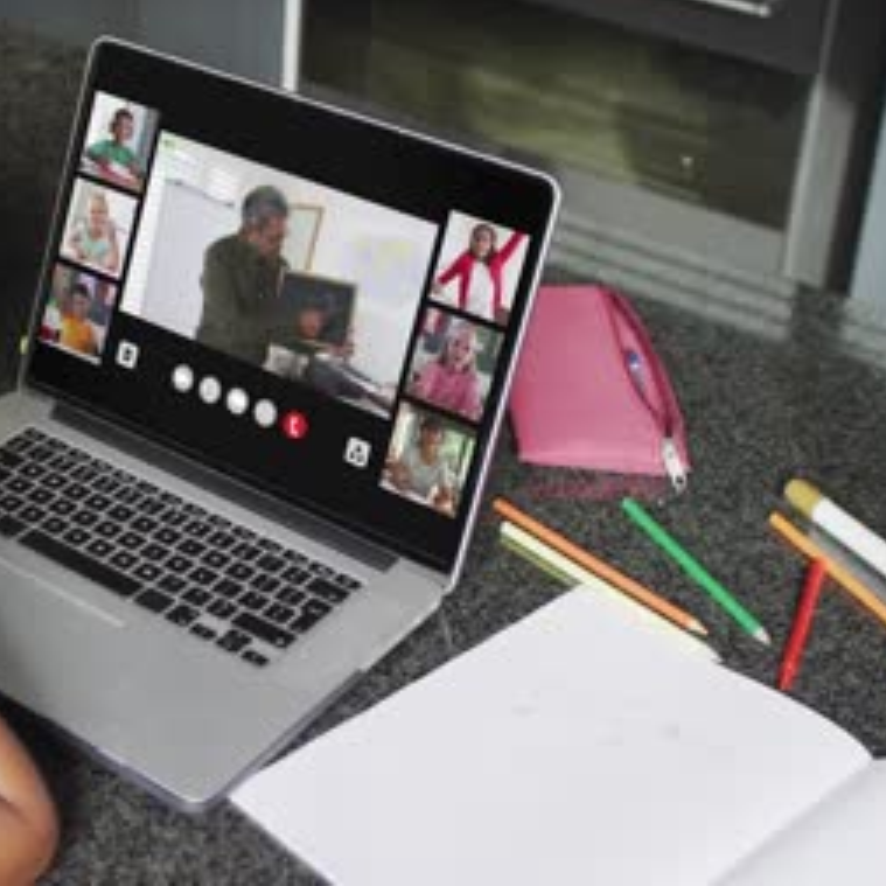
estimated width of the silver laptop at pixel column 218, row 421 - 0.3 m
measured distance the laptop keyboard at pixel column 148, row 544 to the green pencil at pixel column 695, row 569 - 0.3 m
Euclidean the orange pencil at pixel column 600, row 569–the pink pencil case at pixel column 597, row 390 - 0.2 m
estimated depth of the pink pencil case at pixel column 597, row 390 - 1.9 m
